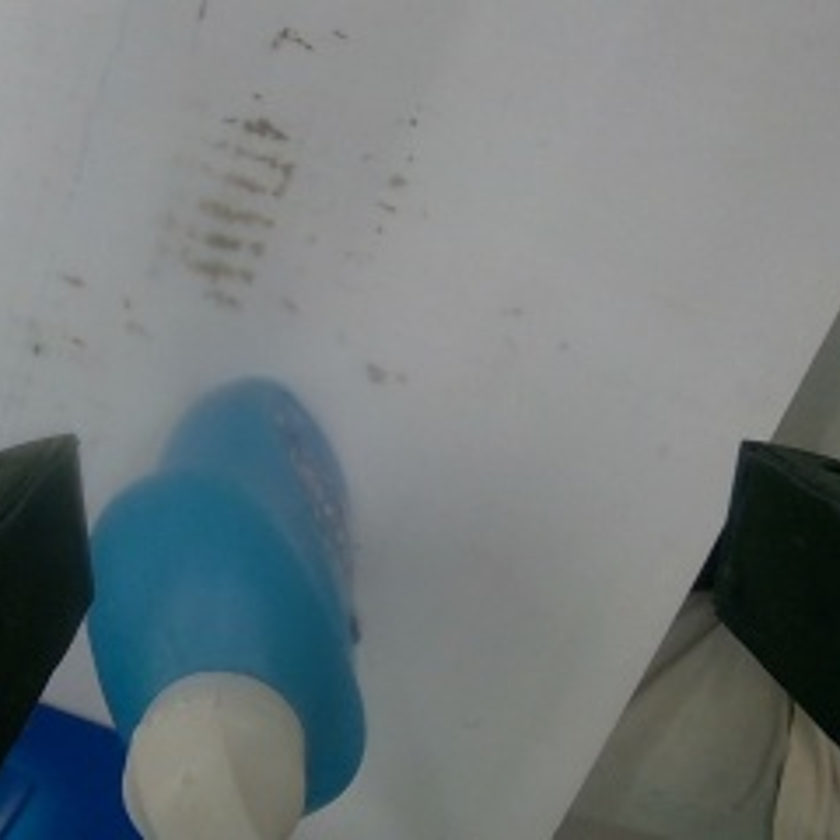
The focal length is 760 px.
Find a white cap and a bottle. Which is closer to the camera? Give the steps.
White cap: at (215, 764), depth ≈ 13.0 cm
Bottle: at (218, 614), depth ≈ 15.3 cm
Depths: 13.0 < 15.3
Answer: white cap
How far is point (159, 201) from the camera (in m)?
0.29
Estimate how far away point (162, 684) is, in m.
0.15
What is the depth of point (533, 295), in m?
0.30
